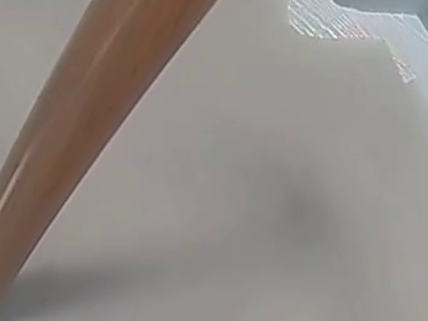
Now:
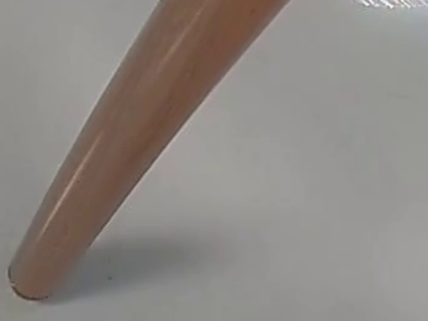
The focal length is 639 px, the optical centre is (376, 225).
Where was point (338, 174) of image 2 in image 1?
[273, 202]
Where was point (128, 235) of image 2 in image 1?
[62, 260]
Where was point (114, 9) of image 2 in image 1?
[55, 41]
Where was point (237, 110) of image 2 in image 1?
[174, 140]
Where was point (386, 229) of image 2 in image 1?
[321, 255]
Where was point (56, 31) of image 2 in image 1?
out of view
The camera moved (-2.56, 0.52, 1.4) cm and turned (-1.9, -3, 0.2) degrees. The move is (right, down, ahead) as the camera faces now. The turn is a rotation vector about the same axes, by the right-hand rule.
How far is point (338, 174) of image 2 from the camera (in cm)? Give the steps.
Match in image 1: (273, 202)
Lens distortion: small
With the camera's turn undone = (273, 202) rotated by (1.9, 3, -0.2) degrees = (307, 181)
Disparity in x = 307 - 338 = -31 px
Pixels from centre = 307 - 376 = -69 px
Depth = (focal length * move right - pixels from centre * move ahead) / disparity = (639 * (-2.56) - (-69) * 1.4) / (-31) = (-1635.84 - (-96.6)) / (-31) = -1539.24 / (-31) = 49.7 cm
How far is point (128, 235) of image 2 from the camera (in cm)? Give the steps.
Match in image 1: (62, 260)
Lens distortion: too large to triangulate
Estimated depth: about 36.3 cm
